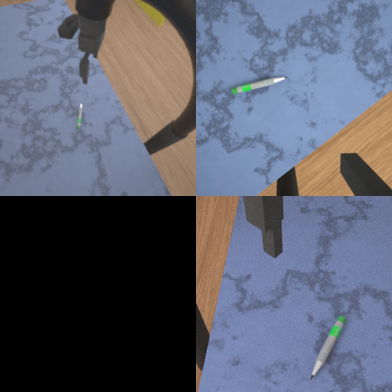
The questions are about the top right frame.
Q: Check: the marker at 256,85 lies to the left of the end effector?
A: Yes
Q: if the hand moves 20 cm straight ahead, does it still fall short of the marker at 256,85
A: Yes
